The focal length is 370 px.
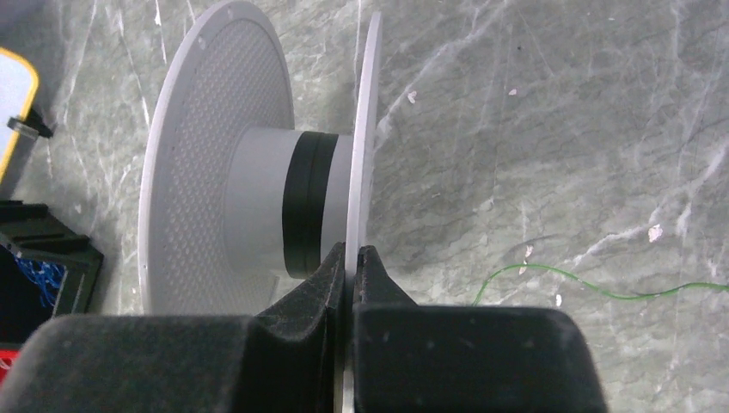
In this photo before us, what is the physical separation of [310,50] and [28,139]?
437mm

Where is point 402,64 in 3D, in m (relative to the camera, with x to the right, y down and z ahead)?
(0.026, -0.114, 0.304)

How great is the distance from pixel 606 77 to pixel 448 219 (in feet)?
0.48

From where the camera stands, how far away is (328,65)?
328mm

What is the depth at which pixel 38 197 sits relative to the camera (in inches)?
19.34

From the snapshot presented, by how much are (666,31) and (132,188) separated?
0.51 metres

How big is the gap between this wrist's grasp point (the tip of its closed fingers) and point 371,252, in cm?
1.9

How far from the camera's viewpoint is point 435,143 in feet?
0.97

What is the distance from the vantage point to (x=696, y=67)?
0.23m

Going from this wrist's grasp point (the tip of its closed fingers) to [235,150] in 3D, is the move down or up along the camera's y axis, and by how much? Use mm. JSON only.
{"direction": "up", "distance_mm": 44}

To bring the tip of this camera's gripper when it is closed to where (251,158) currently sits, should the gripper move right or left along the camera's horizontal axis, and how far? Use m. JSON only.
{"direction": "left", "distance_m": 0.049}

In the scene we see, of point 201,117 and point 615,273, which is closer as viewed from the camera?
point 201,117

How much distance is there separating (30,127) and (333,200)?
508 mm

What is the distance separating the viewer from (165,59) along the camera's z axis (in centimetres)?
40.1

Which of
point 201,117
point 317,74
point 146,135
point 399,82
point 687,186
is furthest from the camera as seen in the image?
point 146,135

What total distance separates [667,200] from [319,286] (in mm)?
253

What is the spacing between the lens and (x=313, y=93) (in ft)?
1.10

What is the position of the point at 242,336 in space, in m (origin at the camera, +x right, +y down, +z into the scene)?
(-0.012, 0.012, 0.035)

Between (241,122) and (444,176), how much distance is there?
0.17 metres

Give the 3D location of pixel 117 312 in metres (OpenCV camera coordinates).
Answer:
(-0.302, 0.128, 0.440)

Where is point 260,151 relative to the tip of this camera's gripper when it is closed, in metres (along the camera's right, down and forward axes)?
(-0.046, -0.043, 0.023)

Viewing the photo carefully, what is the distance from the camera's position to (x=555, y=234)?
265 millimetres

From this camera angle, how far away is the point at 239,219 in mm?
165

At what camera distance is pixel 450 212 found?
0.960 feet

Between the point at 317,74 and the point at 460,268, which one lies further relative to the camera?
the point at 317,74

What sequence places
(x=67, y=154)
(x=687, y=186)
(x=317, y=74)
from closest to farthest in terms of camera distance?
(x=687, y=186) → (x=317, y=74) → (x=67, y=154)

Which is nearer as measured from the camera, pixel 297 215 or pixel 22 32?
pixel 297 215
